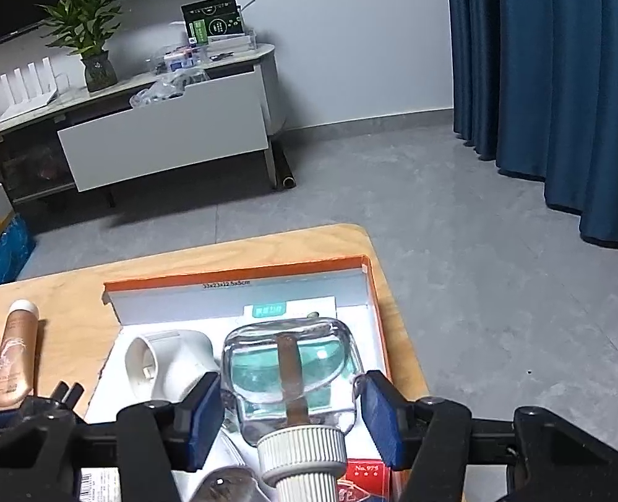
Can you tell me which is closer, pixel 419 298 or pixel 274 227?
pixel 419 298

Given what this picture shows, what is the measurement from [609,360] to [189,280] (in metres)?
0.78

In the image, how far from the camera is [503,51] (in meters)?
1.21

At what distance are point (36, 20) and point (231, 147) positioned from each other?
3.004 feet

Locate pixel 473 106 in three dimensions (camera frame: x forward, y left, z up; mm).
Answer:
(1490, -577, 508)

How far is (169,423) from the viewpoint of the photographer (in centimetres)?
9.7

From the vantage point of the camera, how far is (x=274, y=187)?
1.49 m

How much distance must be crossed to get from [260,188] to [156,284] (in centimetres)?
116.8

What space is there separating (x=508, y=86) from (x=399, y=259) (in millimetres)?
668

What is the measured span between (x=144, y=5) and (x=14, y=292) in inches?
52.89

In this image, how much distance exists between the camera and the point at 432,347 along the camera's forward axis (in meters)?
0.84

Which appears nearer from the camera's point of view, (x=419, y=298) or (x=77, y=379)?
(x=77, y=379)

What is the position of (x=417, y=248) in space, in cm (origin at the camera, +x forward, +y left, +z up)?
(112.1, -26.9, 0.7)

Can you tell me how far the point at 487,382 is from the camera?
2.442 feet

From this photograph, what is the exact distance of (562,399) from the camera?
0.68 metres

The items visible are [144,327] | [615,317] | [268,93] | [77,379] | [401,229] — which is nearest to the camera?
[77,379]

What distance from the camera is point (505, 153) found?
136.3 centimetres

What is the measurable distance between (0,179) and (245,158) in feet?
3.01

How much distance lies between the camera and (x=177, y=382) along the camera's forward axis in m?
0.28

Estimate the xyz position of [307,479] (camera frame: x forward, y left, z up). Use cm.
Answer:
(10.0, 0.0, -5.4)

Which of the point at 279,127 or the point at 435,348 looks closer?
the point at 435,348

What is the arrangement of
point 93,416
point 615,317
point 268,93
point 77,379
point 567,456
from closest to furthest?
1. point 567,456
2. point 93,416
3. point 77,379
4. point 615,317
5. point 268,93

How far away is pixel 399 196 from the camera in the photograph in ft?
4.46
